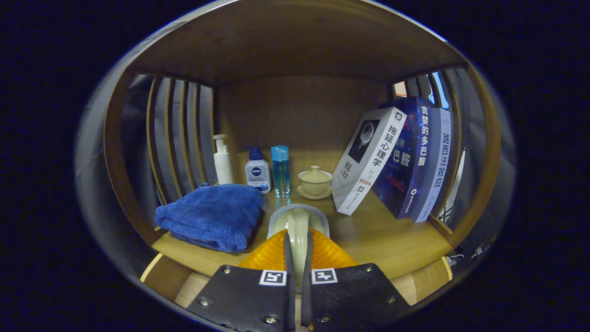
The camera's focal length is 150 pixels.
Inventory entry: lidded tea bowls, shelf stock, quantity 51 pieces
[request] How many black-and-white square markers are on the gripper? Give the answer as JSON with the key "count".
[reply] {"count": 2}
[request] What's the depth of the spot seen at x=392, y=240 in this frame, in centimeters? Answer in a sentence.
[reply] From the lens, the spot seen at x=392, y=240 is about 19.6 centimetres away.
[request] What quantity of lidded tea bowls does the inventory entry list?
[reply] The entry lists 51 pieces.
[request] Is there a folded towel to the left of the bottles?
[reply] Yes, there is.
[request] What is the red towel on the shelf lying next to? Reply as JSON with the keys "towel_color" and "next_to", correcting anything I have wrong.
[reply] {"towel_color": "blue, not red", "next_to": "a group of bottles"}
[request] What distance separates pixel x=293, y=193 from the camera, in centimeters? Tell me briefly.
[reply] The range from the camera to pixel x=293, y=193 is 39.3 centimetres.
